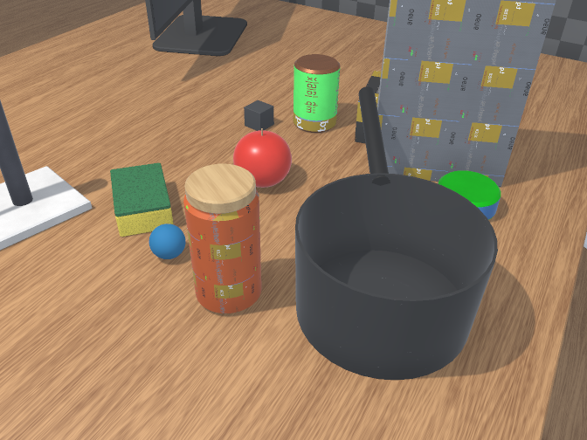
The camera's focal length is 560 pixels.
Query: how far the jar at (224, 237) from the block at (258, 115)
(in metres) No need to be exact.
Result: 0.42 m
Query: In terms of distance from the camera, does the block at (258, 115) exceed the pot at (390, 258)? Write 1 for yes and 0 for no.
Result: 1
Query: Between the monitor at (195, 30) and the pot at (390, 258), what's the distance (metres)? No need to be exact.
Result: 0.80 m
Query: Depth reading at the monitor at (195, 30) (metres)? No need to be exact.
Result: 1.25 m
